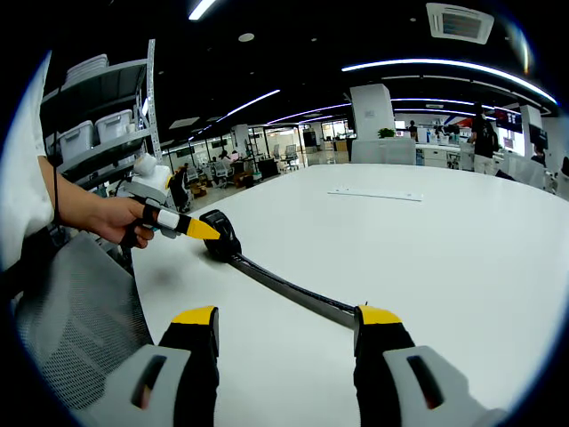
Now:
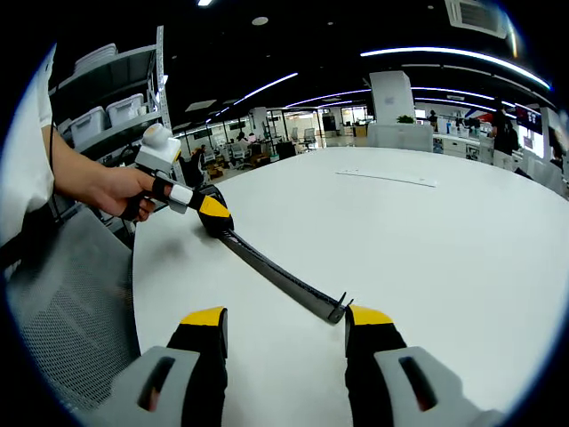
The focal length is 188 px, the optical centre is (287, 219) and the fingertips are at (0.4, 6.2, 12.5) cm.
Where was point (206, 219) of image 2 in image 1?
[209, 244]
